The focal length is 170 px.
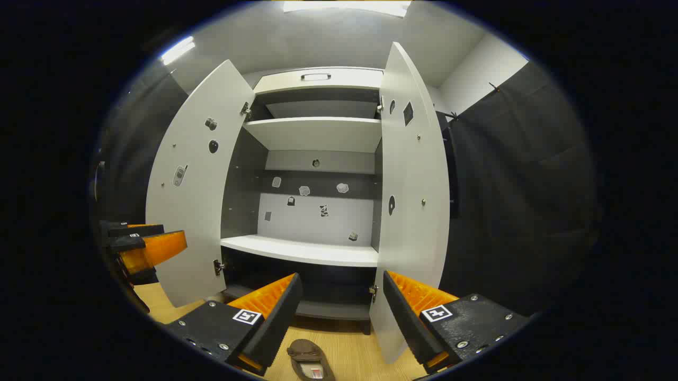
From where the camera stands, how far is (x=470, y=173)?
0.894 m

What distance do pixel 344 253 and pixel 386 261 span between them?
18.7 cm

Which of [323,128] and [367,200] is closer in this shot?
[323,128]

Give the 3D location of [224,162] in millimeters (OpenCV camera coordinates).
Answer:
(-365, -116, 435)

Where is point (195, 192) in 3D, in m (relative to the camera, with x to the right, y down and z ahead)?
(-0.365, -0.007, 0.310)

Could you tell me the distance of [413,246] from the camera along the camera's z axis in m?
0.218

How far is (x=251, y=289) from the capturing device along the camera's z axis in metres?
0.425

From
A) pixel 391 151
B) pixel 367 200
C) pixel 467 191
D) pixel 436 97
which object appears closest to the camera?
pixel 391 151

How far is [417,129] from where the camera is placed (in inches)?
8.88

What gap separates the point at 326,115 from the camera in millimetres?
721

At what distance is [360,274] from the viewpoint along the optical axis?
61.1 cm

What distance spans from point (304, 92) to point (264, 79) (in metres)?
0.240

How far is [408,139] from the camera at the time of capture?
267 millimetres

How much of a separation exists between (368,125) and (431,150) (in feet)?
1.321

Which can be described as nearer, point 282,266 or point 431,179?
point 431,179

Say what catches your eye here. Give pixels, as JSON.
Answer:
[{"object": "cabinet", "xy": [302, 251]}]

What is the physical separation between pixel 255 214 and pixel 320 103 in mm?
621

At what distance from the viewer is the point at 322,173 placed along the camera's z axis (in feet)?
2.447
